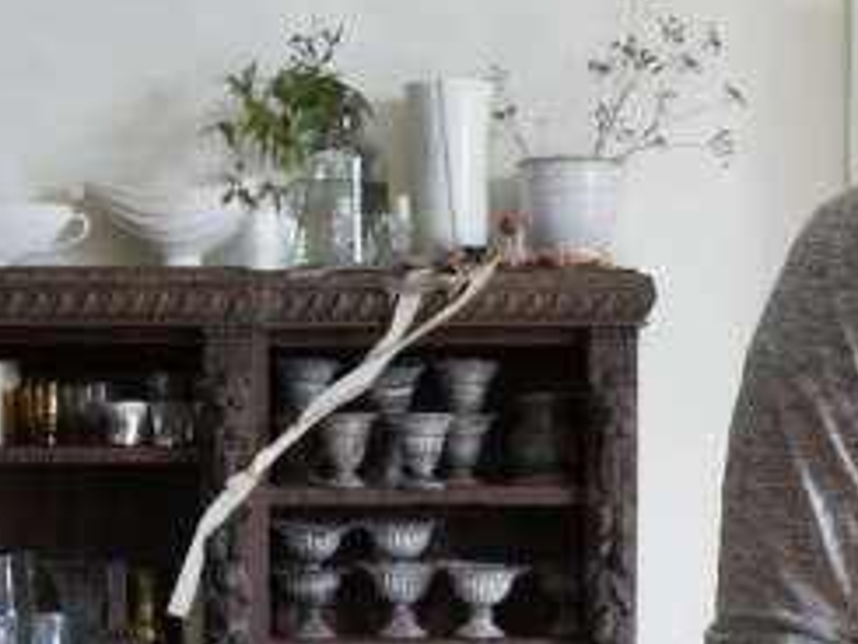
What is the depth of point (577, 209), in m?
3.580
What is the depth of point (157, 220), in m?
3.619
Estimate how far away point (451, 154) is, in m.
3.602
